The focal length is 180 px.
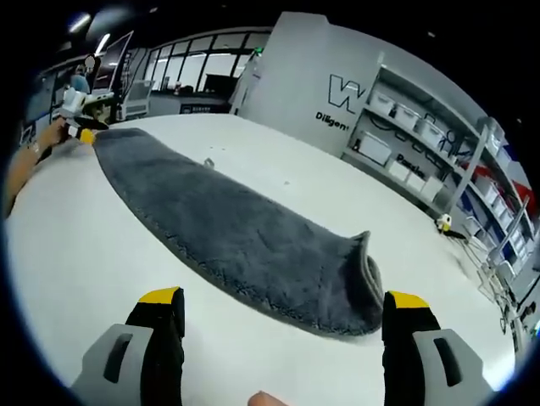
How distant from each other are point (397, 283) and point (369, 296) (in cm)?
14.6

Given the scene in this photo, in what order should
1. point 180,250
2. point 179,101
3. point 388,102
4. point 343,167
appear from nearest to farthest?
1. point 180,250
2. point 343,167
3. point 388,102
4. point 179,101

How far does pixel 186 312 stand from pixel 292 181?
14.04 inches

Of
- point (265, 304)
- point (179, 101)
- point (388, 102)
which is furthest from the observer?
point (179, 101)

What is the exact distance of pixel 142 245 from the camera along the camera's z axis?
163 millimetres

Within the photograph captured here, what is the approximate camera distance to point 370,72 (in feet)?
5.609

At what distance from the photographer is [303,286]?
0.173 m

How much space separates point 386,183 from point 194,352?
2.639 m

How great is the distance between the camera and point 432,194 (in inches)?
60.43

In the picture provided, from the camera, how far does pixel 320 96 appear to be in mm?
2174

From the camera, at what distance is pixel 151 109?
1965mm

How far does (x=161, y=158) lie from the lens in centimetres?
31.6

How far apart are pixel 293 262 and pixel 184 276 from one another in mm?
123

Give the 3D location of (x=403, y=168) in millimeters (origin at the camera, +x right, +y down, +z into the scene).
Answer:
(1487, -404, 1574)

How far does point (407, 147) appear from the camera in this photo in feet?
6.073

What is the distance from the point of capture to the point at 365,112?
1972 millimetres

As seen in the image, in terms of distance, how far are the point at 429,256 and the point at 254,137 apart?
2.432ft

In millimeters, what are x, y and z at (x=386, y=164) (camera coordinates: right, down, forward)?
(1395, -481, 1792)

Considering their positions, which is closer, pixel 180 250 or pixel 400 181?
pixel 180 250

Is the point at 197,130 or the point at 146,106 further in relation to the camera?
the point at 146,106

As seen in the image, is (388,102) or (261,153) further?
(388,102)

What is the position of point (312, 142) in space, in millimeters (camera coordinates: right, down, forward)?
(616, -899, 2493)

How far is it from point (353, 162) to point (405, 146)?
0.842 meters
